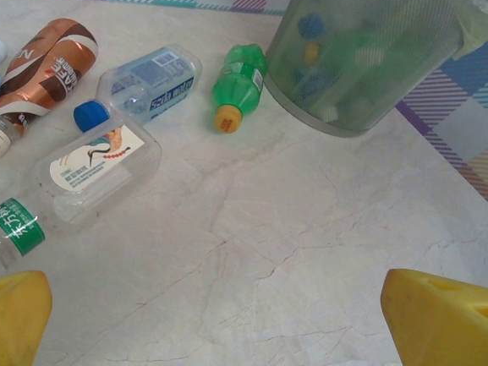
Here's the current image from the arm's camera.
Judging by the image, how wide do you think the yellow cap at x=227, y=120 is? I need it in mm. Leave out the unit. 29
What's the green bottle at x=237, y=90's width? I need it in mm. Leave out the unit. 56
What's the depth to the brown-labelled bottle at x=43, y=73? I need it in mm. Leave out the unit. 306
